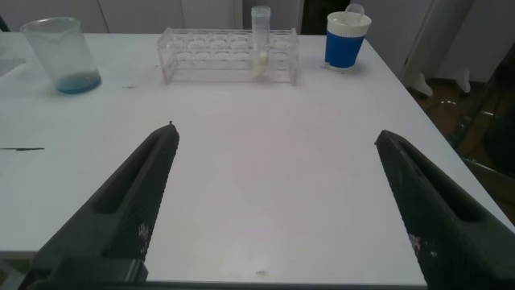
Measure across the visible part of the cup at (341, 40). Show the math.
Real size ≈ 6.2 cm
Opposite edges: (327, 40), (361, 42)
Size in the image = √((361 - 327)² + (42 - 40)²) = 34 px
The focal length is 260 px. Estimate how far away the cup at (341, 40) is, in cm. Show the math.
Depth = focal length · real size / size in the image = 260 · 6.2 / 34 = 47.4 cm
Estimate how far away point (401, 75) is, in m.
1.560
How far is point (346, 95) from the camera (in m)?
0.449
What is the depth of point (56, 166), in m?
0.328
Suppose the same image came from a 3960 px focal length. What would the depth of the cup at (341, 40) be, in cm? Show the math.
Depth = focal length · real size / size in the image = 3960 · 6.2 / 34 = 722.1 cm
